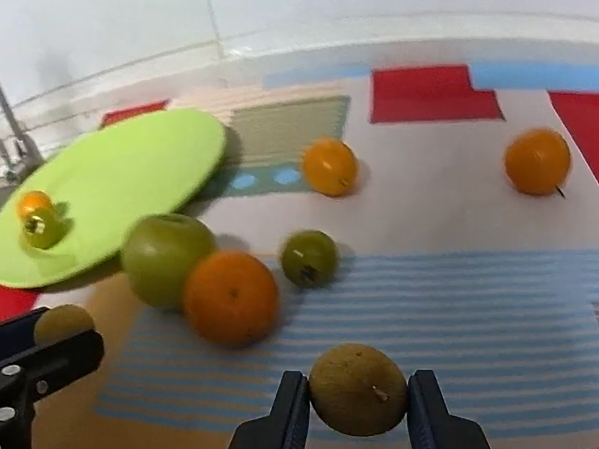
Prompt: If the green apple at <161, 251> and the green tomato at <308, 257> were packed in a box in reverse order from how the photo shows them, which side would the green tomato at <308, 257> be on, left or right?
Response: left

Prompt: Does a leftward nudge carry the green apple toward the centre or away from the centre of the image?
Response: away from the centre

